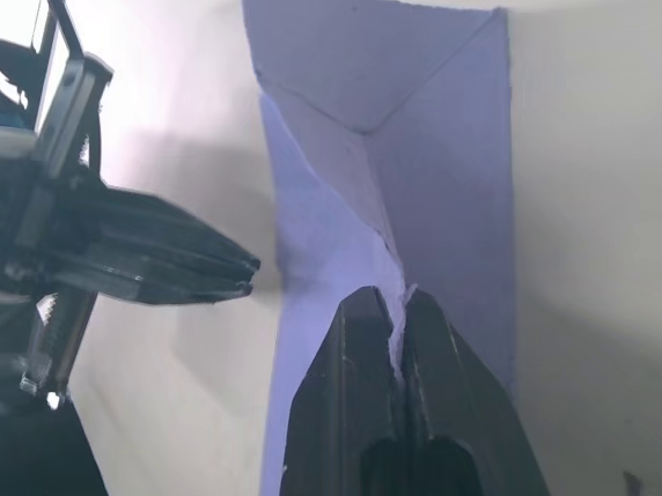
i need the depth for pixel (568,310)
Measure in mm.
86
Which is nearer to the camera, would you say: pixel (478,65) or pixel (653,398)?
pixel (653,398)
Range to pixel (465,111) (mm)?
105
